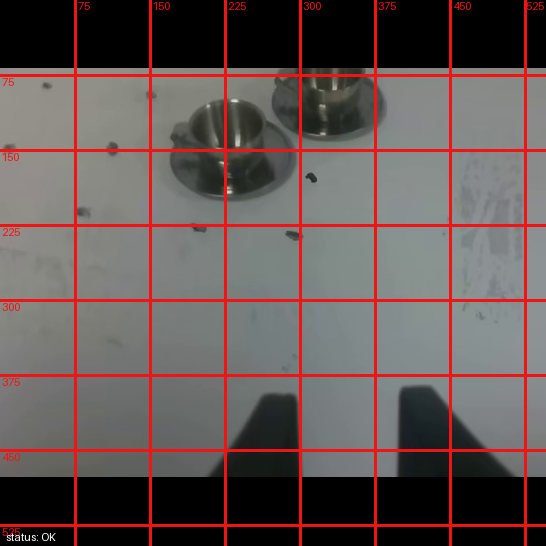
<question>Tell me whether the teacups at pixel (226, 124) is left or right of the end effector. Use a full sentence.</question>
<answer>To grasp the teacups at pixel (226, 124), the jaws have to slide left.</answer>
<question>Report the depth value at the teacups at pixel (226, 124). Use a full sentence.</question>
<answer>The estimated depth of the teacups at pixel (226, 124) from the camera is 51.9 centimeters.</answer>
